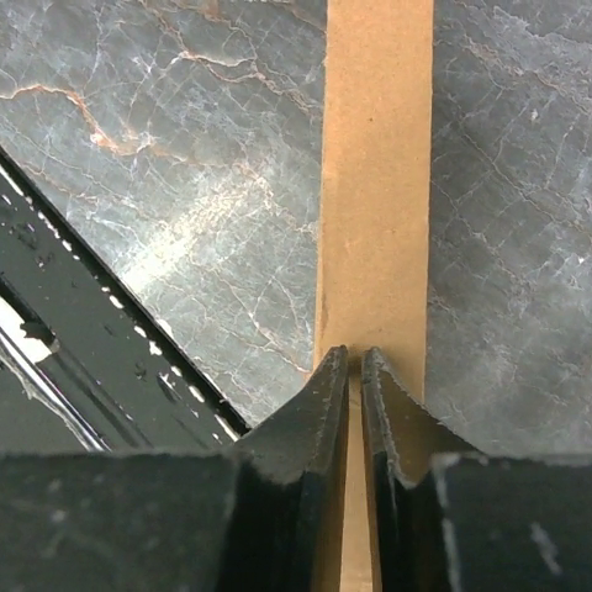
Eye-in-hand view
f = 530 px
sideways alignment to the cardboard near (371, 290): Right 0.005 m.
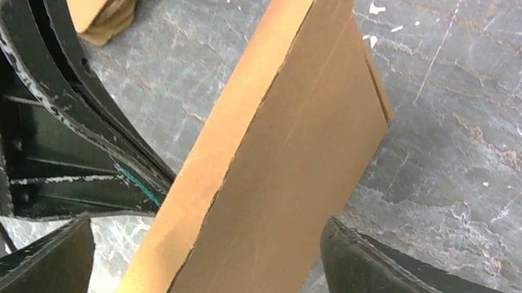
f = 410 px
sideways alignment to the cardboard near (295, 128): Right 0.040 m.
